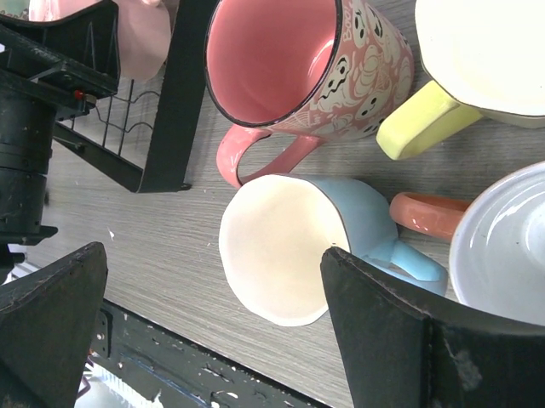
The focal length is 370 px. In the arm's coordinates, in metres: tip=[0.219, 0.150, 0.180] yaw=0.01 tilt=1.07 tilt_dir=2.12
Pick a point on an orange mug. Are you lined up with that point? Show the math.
Orange mug: pixel (428, 214)
Going straight down, the gripper lands at: (371, 227)
Error right in the image ≈ 0.057 m
Error up in the image ≈ 0.014 m
Image right, in the arm's axes = (cos(yaw), sin(yaw)) = (cos(0.01), sin(0.01)) = (1.000, 0.010)
Image up, in the arm's axes = (-sin(yaw), cos(yaw)) = (-0.010, 1.000)
Move = error right × image right + error up × image up = 0.057 × (1.000, 0.010) + 0.014 × (-0.010, 1.000) = (0.057, 0.015) m
Target = tip + move = (0.219, 0.150) + (0.057, 0.015) = (0.276, 0.165) m
Distance to move = √(0.057² + 0.015²) = 0.059 m
Lined up (within 0.02 m)? 0.059 ≥ 0.02, so no
